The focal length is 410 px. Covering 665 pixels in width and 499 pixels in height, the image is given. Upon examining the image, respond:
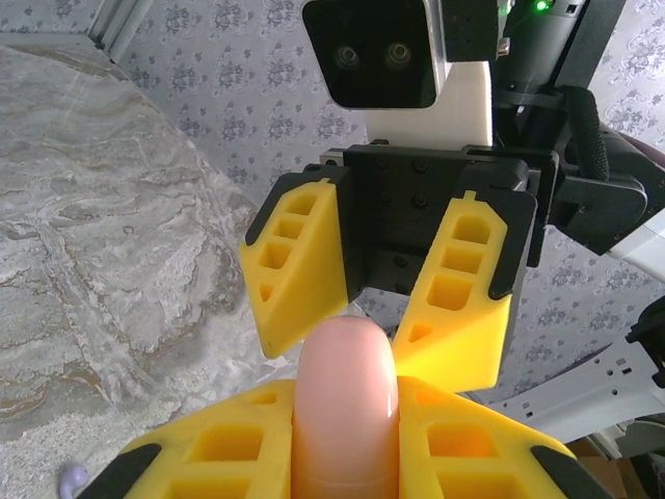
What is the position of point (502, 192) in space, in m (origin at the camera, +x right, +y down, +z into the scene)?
(0.054, -0.018, 0.127)

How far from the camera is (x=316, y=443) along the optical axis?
0.069m

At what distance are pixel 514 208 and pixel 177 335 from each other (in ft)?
1.284

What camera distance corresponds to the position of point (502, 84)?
0.621ft

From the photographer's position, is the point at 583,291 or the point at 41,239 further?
the point at 583,291

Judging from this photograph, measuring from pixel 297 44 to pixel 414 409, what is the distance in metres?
0.653

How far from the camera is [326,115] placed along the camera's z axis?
0.662 m

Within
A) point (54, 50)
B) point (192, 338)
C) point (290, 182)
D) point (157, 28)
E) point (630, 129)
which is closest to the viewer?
point (290, 182)

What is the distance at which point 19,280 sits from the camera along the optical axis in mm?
348

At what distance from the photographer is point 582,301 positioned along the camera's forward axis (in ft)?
2.290

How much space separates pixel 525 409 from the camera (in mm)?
413

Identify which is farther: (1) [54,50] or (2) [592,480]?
(1) [54,50]

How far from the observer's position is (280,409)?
0.077 meters

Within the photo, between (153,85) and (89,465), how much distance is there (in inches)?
24.32

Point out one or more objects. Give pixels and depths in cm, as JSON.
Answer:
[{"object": "smooth pink oval charging case", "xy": [346, 400], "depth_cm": 7.0}]

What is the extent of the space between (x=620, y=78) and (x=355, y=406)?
0.685m

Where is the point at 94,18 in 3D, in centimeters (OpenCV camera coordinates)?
(-37.5, -36.7, 63.9)

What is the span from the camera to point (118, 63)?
705 millimetres
